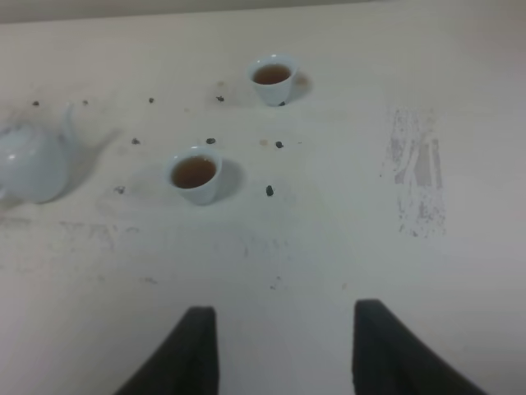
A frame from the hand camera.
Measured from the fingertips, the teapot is 43 centimetres away.
